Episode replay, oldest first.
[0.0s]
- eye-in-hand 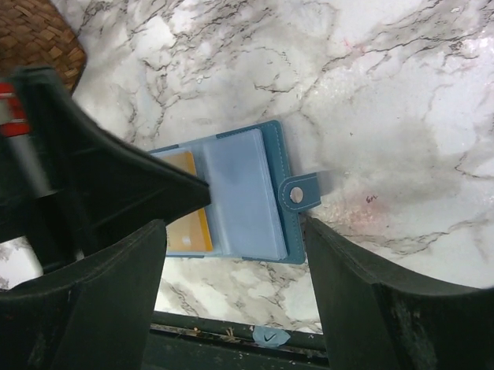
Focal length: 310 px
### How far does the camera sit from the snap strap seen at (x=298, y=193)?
~21 centimetres

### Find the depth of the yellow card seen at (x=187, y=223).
~27 centimetres

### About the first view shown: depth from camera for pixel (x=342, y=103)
~20 centimetres

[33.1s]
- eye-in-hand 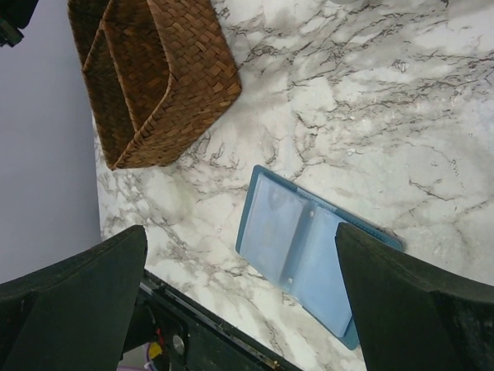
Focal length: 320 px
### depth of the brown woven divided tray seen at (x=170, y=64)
~28 centimetres

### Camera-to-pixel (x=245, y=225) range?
~34 centimetres

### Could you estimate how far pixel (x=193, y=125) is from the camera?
~36 centimetres

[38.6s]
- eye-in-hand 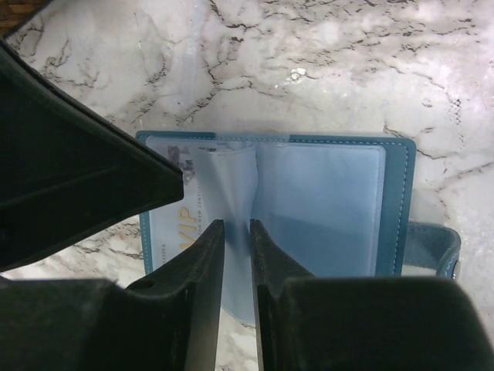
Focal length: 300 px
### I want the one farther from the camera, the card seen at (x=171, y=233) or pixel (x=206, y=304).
the card seen at (x=171, y=233)

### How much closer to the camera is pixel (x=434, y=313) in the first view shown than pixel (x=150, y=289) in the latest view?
2 centimetres

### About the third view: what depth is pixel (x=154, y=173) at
~14 centimetres

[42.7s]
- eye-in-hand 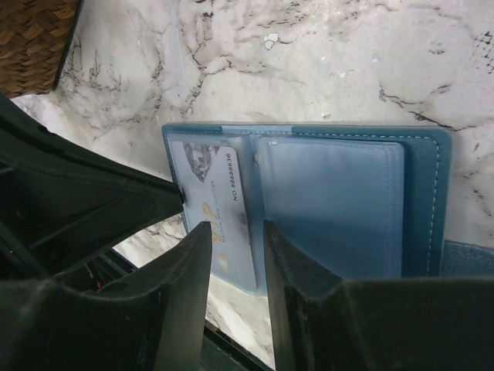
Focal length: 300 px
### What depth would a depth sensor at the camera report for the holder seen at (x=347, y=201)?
~11 centimetres

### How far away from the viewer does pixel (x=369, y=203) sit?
~11 centimetres

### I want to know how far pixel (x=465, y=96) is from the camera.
~9 centimetres

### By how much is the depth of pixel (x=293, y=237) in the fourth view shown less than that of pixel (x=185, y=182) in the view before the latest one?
4 centimetres

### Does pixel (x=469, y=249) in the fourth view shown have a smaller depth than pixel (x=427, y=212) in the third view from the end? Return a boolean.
true

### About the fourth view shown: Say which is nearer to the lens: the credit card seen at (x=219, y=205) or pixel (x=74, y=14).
the credit card seen at (x=219, y=205)

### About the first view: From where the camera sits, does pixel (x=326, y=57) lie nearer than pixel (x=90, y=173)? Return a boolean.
false

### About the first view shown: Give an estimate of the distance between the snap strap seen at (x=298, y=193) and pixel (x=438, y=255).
~9 centimetres

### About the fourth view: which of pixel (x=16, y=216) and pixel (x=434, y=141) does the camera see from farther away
pixel (x=16, y=216)

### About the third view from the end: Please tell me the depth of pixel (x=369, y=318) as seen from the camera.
~11 centimetres

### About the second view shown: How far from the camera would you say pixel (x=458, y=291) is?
~7 centimetres

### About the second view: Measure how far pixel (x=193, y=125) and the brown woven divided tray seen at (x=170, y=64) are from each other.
~9 centimetres

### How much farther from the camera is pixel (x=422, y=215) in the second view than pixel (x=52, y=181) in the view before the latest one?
11 centimetres

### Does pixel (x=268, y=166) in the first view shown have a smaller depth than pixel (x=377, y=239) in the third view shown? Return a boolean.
false

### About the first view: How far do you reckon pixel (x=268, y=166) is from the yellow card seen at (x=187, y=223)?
~10 centimetres

